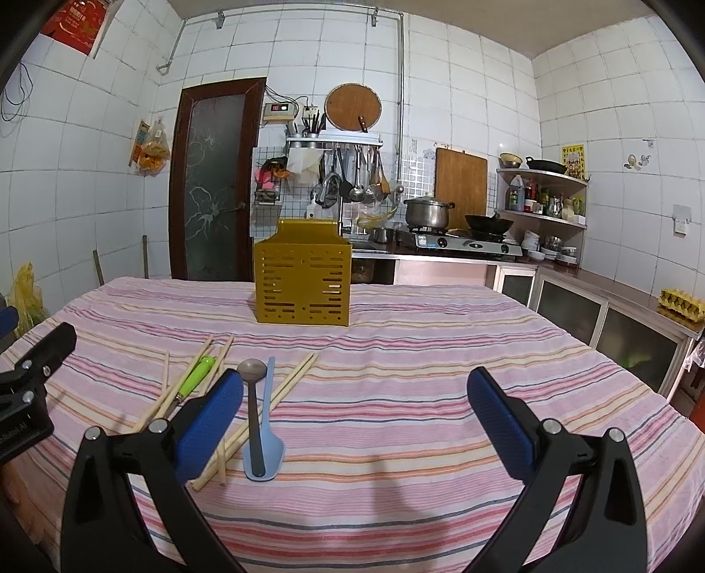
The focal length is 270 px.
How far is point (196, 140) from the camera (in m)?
1.435
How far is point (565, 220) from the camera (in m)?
1.406
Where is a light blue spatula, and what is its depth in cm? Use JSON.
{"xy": [272, 446], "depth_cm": 18.5}
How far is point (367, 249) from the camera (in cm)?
134.0
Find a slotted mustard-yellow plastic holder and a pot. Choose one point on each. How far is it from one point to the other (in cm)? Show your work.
Slotted mustard-yellow plastic holder: pixel (302, 265), depth ≈ 41.1 cm
Pot: pixel (424, 211), depth ≈ 136.1 cm
Difference across the image ≈ 58.9 cm
Depth difference = 136.1 - 41.1 = 95.0 cm
Total distance = sqrt(difference across the image^2 + depth difference^2) = sqrt(58.9^2 + 95.0^2) = 111.8 cm
